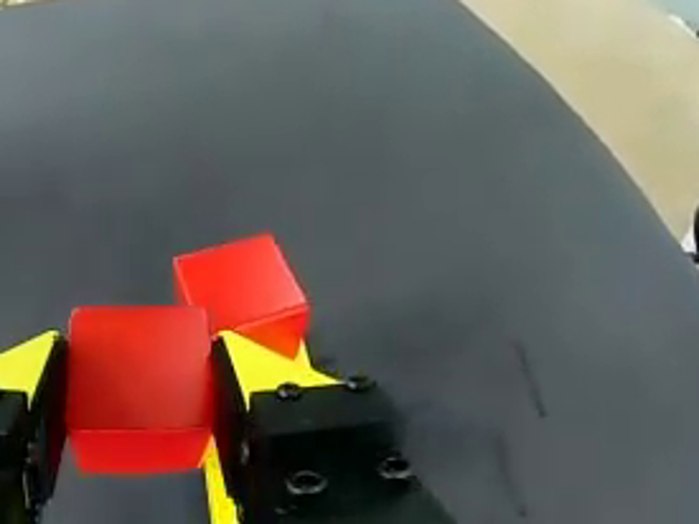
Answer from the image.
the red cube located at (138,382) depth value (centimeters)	9.4
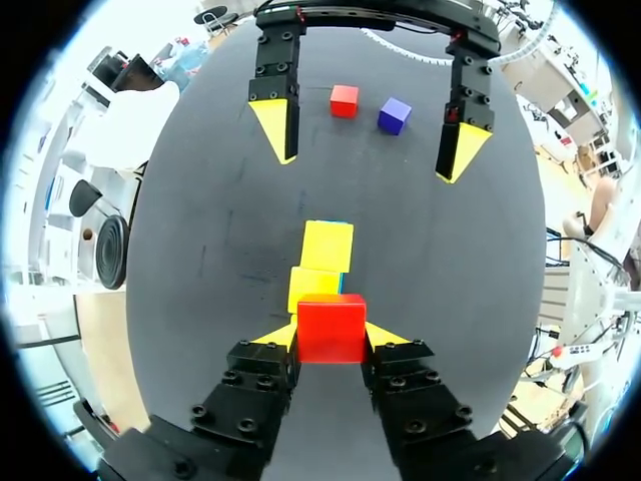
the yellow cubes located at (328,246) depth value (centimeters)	13.5
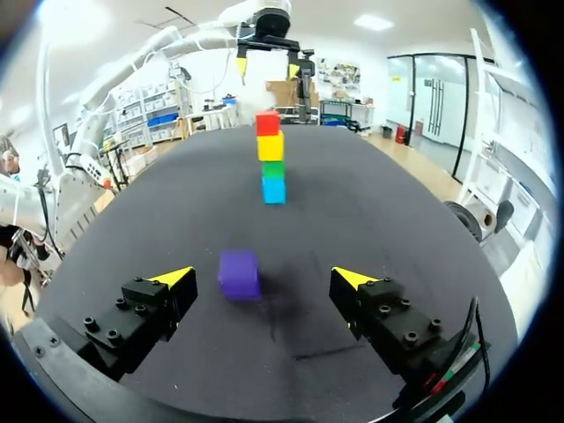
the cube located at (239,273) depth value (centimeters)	13.3
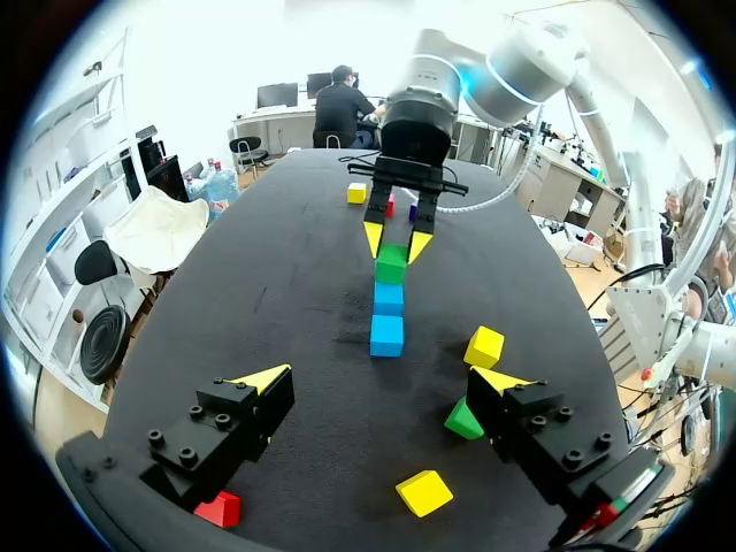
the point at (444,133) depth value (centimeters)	18.3
